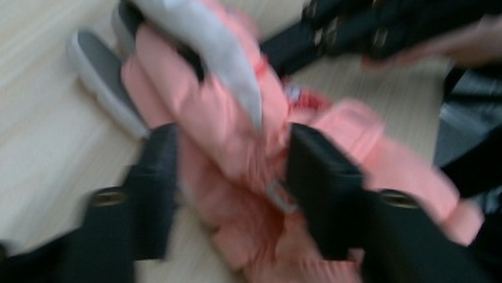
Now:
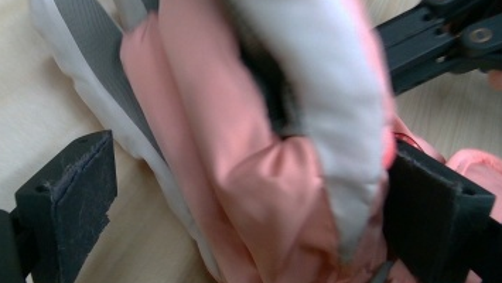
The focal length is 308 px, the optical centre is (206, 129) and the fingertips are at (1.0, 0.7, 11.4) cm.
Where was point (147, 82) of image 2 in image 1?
[142, 91]
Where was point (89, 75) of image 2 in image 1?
[106, 90]
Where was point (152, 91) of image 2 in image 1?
[145, 96]
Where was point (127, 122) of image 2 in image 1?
[132, 118]
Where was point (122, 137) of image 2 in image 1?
[129, 127]
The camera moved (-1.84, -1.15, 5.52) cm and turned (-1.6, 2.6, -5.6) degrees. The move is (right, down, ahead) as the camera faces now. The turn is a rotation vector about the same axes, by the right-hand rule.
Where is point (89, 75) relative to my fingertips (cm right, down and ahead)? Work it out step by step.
Same point in image 1: (106, 90)
Lens distortion: small
Corrected for the turn = (106, 90) rotated by (1.6, -2.6, 5.6) degrees = (95, 70)
Disparity in x = 95 − 89 = 6 px, too small to triangulate
Estimated depth ≈ 11.1 cm
Right of the camera = (x − centre x) × depth ÷ focal length = (89 − 206) × 11.1 ÷ 308 = -4.2 cm
Down from the camera = (y − centre y) × depth ÷ focal length = (75 − 129) × 11.1 ÷ 308 = -1.9 cm
Offset = (right, down, depth) − fingertips = (-4.2, -1.9, 11.1) − (1.0, 0.7, 11.4) = (-5.2, -2.6, -0.3) cm
Between the fingers? no
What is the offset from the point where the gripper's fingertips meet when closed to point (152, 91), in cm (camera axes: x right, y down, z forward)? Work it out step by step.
Same point in image 1: (145, 96)
Lens distortion: small
Corrected for the turn = (145, 96) rotated by (1.6, -2.6, 5.6) degrees = (134, 80)
Disparity in x = 134 − 152 = -18 px
Pixels from centre = 134 − 206 = -72 px
Depth = (focal length × move right − pixels from centre × move ahead) ÷ disparity = (308 × (-1.84) − (-72) × 5.52) ÷ (-18) = (-566.72 − (-397.44)) ÷ (-18) = -169.28 ÷ (-18) = 9.4 cm
Right of the camera = (x − centre x) × depth ÷ focal length = (152 − 206) × 9.4 ÷ 308 = -1.6 cm
Down from the camera = (y − centre y) × depth ÷ focal length = (91 − 129) × 9.4 ÷ 308 = -1.2 cm
Offset = (right, down, depth) − fingertips = (-1.6, -1.2, 9.4) − (1.0, 0.7, 11.4) = (-2.6, -1.9, -2.0) cm
Between the fingers? no
